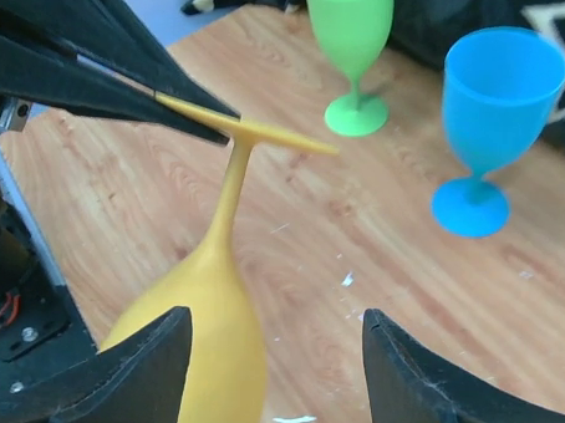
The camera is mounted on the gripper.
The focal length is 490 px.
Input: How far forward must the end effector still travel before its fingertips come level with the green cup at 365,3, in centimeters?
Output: ~36.0 centimeters.
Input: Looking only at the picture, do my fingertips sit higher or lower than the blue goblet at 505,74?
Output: Lower.
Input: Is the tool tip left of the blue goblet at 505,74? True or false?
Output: True.
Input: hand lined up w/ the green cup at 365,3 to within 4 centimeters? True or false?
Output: False.
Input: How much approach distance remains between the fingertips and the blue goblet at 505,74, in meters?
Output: ~0.279 meters.
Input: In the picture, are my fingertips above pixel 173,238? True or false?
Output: False.
